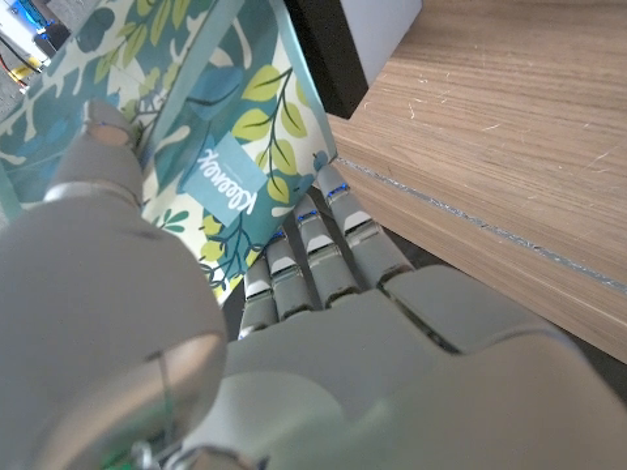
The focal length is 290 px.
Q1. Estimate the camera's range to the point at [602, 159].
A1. Looks like 21.3 cm.

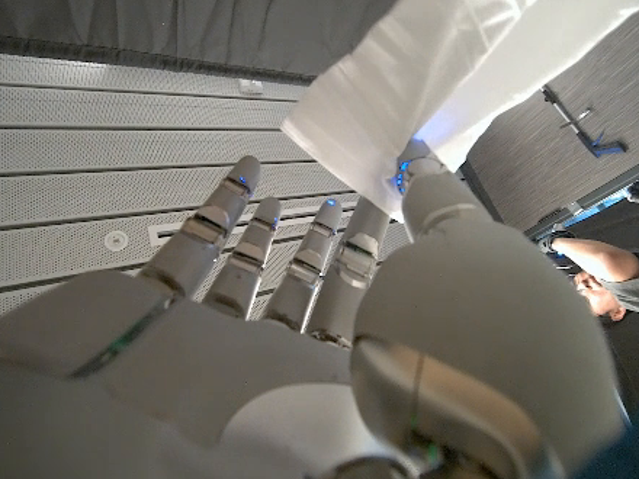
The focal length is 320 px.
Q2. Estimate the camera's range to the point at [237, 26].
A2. Looks like 64.0 cm.

